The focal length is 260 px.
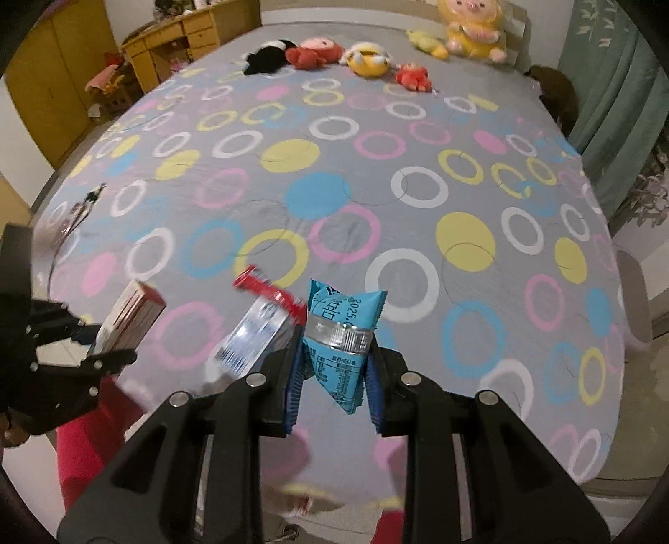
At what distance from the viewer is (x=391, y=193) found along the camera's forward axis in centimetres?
41.4

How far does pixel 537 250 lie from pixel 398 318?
310 millimetres

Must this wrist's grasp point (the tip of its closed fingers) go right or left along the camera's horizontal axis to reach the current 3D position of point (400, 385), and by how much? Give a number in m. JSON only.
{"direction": "right", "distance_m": 0.020}

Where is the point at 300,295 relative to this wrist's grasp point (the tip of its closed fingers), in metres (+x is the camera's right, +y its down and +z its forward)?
(-0.047, -0.002, 0.206)

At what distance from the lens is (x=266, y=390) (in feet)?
0.247

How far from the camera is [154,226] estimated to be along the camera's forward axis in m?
0.387

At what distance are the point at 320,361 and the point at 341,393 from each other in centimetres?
1.6

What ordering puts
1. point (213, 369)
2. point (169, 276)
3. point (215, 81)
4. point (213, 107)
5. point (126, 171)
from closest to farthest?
1. point (213, 369)
2. point (169, 276)
3. point (126, 171)
4. point (213, 107)
5. point (215, 81)

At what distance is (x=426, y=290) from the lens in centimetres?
33.8

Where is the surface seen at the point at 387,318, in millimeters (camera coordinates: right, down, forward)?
(67, 64, 321)

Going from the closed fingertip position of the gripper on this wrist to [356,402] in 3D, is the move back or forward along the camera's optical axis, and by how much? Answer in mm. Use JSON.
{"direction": "back", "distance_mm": 30}

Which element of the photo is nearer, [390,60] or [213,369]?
[213,369]

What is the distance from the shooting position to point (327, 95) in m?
0.582

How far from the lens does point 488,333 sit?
0.305m

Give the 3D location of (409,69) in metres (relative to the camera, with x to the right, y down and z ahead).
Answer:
(0.233, -0.626, 0.606)

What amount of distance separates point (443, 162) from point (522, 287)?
0.939ft

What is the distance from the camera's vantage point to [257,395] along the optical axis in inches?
2.84

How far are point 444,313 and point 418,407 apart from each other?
28.6 cm

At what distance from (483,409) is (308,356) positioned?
0.071 meters

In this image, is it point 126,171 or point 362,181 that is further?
point 126,171

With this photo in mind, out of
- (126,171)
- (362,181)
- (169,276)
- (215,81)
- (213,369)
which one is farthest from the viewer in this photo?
(215,81)

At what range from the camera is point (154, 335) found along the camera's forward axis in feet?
0.980

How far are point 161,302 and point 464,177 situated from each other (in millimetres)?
523

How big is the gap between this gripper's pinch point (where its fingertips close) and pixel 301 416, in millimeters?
193

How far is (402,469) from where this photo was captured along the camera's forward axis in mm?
230

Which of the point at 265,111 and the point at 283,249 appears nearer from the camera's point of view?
the point at 283,249

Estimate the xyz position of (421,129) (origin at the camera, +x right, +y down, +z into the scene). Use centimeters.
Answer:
(20.1, -32.3, 51.0)
